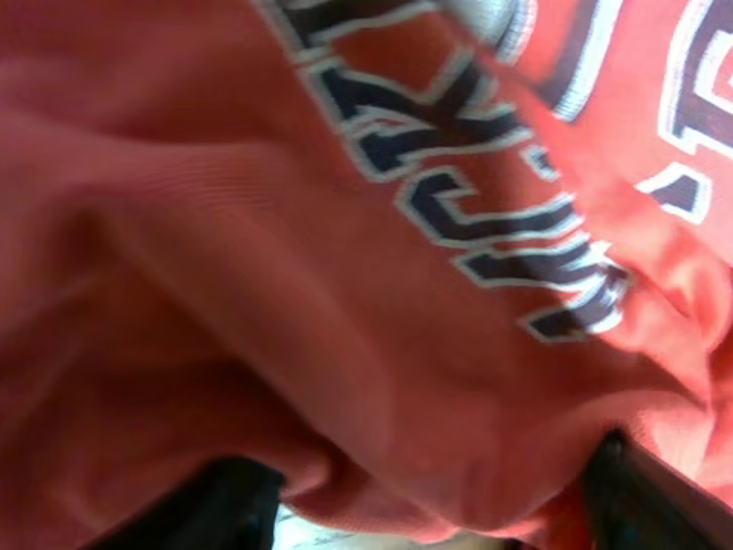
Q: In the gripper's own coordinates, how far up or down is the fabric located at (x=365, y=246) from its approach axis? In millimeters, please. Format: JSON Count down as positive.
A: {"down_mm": -39}
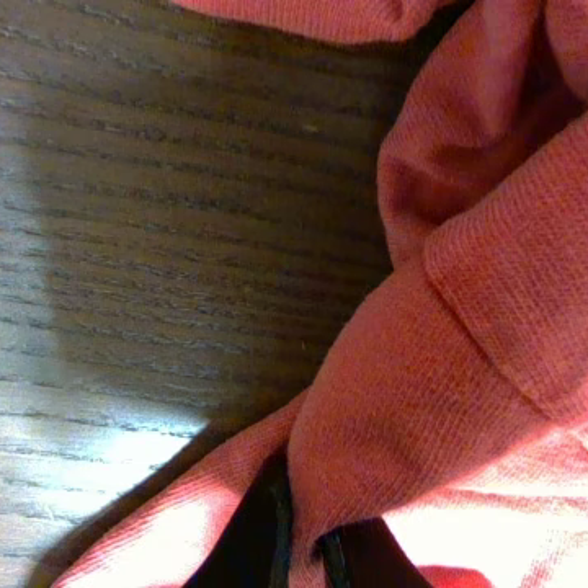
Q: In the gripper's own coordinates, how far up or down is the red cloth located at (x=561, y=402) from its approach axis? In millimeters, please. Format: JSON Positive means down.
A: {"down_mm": -22}
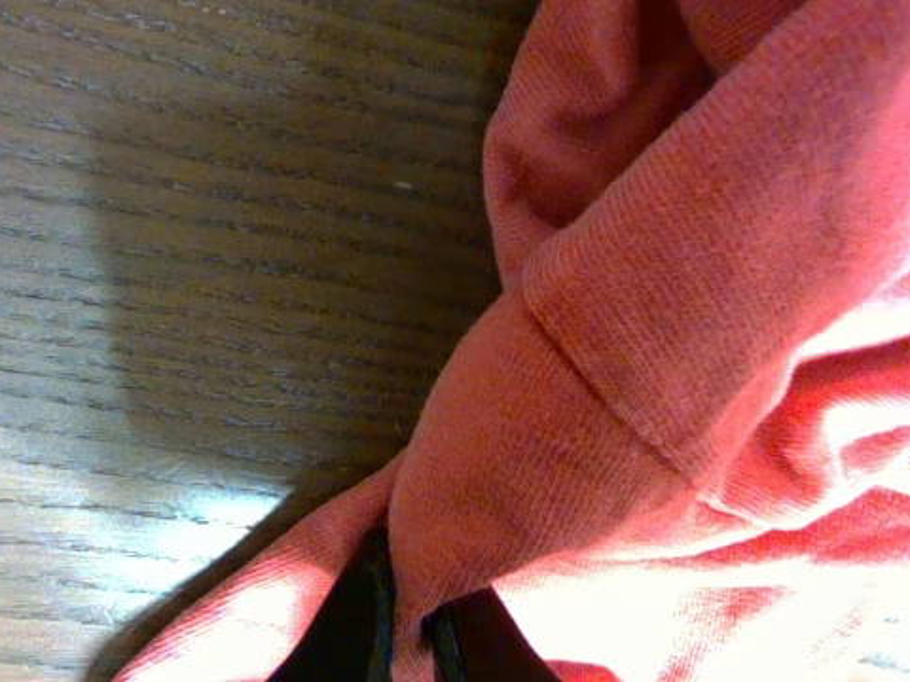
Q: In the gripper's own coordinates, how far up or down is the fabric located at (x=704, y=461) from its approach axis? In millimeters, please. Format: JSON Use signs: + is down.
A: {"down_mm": -21}
